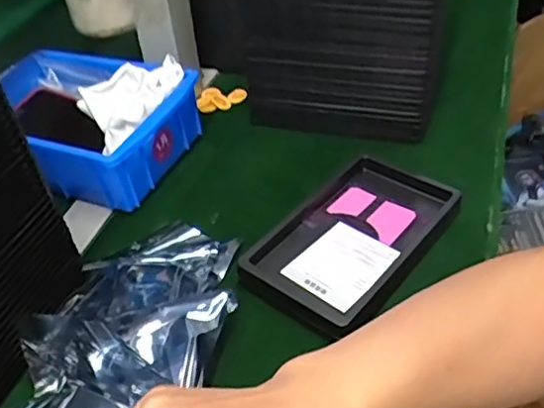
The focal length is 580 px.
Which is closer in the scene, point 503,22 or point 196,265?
point 196,265

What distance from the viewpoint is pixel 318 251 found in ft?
1.382

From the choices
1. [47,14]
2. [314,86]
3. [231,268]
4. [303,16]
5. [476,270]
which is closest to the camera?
[476,270]

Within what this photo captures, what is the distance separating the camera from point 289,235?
0.433 metres

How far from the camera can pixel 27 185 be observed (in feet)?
1.175

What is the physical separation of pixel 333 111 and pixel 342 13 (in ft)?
0.307

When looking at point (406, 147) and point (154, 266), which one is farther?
point (406, 147)

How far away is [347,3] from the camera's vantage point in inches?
17.90

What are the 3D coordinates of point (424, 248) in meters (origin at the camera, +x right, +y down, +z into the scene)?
(0.109, 0.032, 0.420)

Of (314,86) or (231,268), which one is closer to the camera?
(231,268)

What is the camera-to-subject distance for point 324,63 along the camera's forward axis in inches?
19.59

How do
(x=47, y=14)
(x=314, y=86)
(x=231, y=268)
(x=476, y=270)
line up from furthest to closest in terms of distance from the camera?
(x=47, y=14) > (x=314, y=86) > (x=231, y=268) > (x=476, y=270)

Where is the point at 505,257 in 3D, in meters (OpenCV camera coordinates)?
(0.138, 0.032, 0.346)

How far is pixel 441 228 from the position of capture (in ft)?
1.429

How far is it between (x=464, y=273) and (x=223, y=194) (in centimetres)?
22.7

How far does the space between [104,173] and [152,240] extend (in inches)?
2.54

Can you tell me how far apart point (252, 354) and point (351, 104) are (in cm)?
25.2

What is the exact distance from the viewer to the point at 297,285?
1.306ft

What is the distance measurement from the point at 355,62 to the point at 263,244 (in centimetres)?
18.0

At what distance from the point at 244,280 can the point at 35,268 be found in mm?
138

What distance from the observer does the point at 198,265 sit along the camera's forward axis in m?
0.425

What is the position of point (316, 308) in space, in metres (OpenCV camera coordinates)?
(0.029, 0.068, 0.376)

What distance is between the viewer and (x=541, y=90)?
91.8 cm
